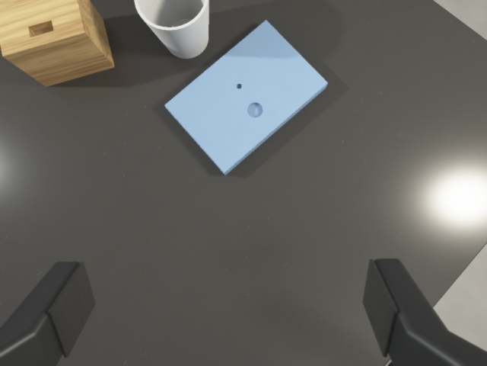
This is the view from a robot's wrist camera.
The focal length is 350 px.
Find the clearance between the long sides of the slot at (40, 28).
Approximately 13 millimetres
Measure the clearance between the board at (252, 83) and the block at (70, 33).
Approximately 90 millimetres
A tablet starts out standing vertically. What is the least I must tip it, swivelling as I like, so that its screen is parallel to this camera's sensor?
Approximately 81 degrees
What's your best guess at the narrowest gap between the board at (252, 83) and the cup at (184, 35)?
Approximately 26 millimetres
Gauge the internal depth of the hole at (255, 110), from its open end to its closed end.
Approximately 5 millimetres
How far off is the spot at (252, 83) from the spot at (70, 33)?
Approximately 203 millimetres
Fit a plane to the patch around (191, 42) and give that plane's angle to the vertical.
Approximately 8 degrees
